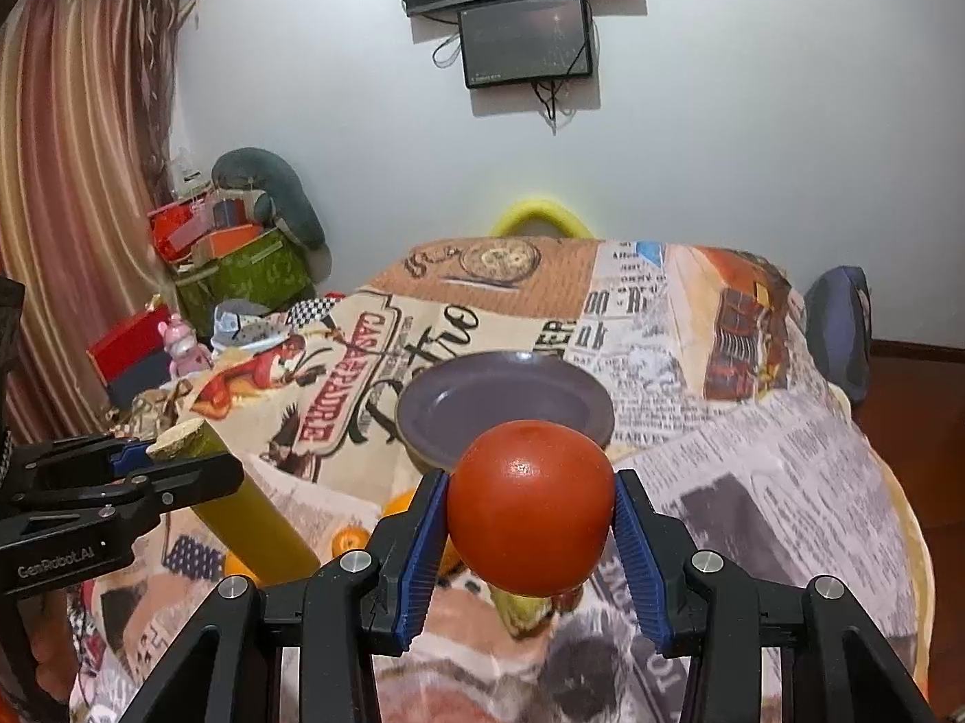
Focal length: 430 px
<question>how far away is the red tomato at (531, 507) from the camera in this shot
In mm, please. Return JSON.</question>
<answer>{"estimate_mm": 99}</answer>
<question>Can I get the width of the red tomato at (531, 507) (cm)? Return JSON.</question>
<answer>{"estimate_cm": 4}</answer>
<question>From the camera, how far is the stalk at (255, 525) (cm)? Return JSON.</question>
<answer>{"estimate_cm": 15}</answer>
